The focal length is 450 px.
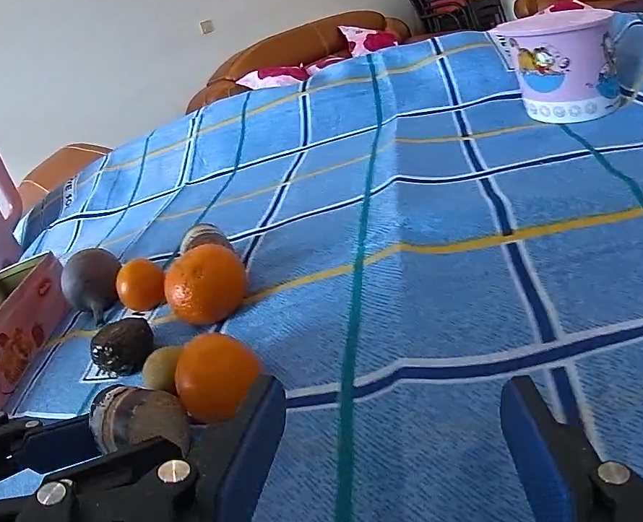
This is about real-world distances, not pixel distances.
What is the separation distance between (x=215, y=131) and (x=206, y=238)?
0.285m

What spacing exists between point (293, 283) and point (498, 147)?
7.20 inches

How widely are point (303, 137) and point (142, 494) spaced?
0.417m

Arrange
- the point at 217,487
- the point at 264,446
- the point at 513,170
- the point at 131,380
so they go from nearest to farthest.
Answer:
the point at 217,487, the point at 264,446, the point at 131,380, the point at 513,170

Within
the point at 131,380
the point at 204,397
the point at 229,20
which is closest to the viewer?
the point at 204,397

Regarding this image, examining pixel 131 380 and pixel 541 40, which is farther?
pixel 541 40

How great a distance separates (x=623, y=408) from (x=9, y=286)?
50.5cm

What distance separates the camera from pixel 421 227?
0.226m

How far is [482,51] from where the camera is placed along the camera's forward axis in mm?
405

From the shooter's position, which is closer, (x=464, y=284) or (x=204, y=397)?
(x=204, y=397)

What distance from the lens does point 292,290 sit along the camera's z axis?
229 mm

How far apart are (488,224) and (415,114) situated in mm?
226

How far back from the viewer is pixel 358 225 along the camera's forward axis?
257mm

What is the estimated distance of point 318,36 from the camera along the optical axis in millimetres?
2906

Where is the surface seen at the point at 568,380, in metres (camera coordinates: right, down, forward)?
(0.080, 0.040, 0.125)

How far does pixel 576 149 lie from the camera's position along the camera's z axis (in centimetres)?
25.3

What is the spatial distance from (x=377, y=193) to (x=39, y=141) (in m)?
2.475

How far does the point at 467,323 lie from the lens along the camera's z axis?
163 millimetres

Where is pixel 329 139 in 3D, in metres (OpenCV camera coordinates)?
(0.006, -0.121, 0.432)

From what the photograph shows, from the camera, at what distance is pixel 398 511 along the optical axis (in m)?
0.112

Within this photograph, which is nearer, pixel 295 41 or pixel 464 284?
pixel 464 284

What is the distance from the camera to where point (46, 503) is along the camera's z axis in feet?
0.209

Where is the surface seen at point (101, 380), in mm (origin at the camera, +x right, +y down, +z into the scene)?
(-131, 68, 231)
